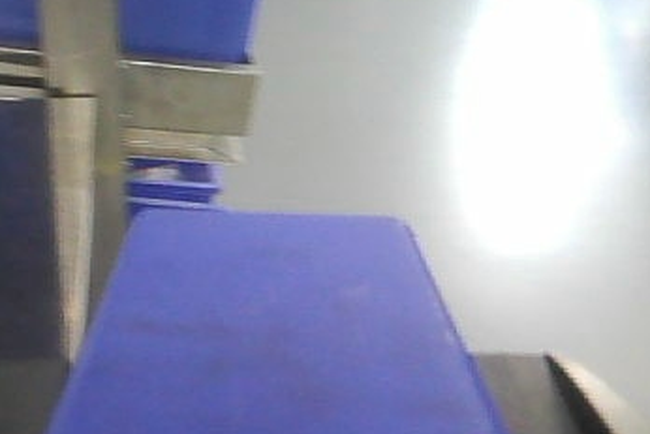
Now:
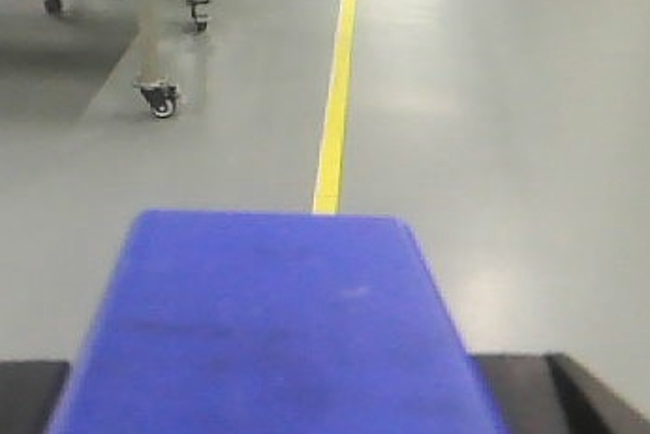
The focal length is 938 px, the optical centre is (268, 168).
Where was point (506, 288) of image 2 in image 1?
[508, 288]
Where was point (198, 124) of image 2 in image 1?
hidden
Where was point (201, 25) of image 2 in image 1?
hidden
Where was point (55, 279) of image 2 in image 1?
hidden
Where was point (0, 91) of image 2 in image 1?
hidden
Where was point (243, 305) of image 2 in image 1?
moved
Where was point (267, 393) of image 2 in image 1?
moved
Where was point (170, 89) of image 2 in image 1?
hidden
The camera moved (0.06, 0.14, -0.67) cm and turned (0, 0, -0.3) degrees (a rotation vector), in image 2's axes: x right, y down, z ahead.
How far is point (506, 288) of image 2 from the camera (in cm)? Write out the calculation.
Same point in image 1: (508, 288)
Lens distortion: small
Without the rotation = (508, 288) rotated by (0, 0, 0.3) degrees = (507, 289)
Disparity in x = 507 - 506 = 1 px, too small to triangulate
Estimated depth ~ 180.6 cm
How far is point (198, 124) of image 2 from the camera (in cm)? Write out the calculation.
Same point in image 1: hidden, so can't triangulate
Estimated depth ~ 244.8 cm
